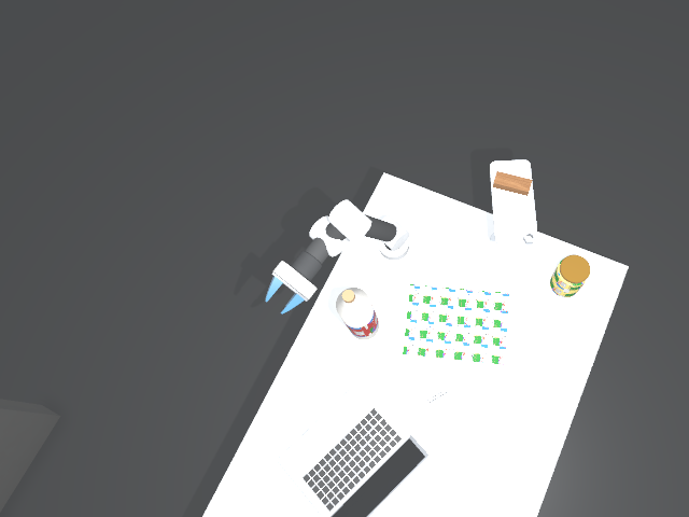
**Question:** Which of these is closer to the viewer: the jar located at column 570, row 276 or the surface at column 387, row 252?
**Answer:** The jar located at column 570, row 276.

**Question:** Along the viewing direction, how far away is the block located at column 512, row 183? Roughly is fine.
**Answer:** Approximately 5 ft.

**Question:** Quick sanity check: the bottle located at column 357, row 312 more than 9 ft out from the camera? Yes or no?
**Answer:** No.

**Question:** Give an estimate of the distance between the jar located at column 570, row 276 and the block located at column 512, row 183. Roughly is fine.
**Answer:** Approximately 1 ft.

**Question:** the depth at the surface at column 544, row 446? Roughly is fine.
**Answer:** Approximately 5 ft.

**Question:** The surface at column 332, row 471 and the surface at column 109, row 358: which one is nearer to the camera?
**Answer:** The surface at column 332, row 471.

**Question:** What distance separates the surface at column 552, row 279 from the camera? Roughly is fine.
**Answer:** Approximately 5 ft.

